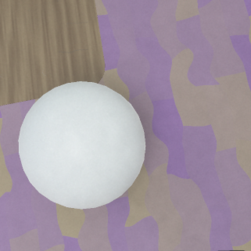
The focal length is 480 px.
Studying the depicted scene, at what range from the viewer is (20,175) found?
0.288 meters

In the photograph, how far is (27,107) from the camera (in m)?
0.300

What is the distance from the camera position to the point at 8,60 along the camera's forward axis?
31.0 cm

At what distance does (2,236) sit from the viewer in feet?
0.917

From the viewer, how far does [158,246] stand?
27.0 cm

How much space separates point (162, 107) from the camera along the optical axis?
291mm

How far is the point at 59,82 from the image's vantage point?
0.991 feet

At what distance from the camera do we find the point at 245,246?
26.5cm
